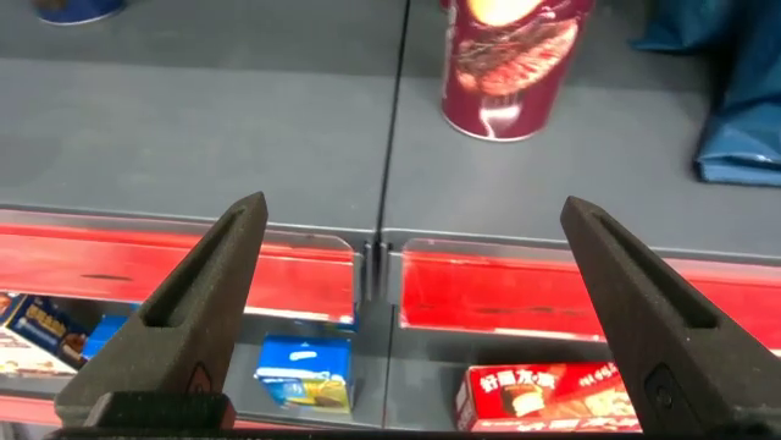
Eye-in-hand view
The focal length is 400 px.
(1) In the camera's frame, what displacement brings the can at (x=510, y=38) to where the dark blue cracker box at (x=302, y=372) is? Give left/right, up/down and forward/back. Answer in meters. Positive means left and down and forward.
Solution: [0.158, 0.262, 0.281]
(2) Is the measured width of the dark blue cracker box at (x=302, y=372) below 0.05 metres? Reply YES or NO.
Solution: NO
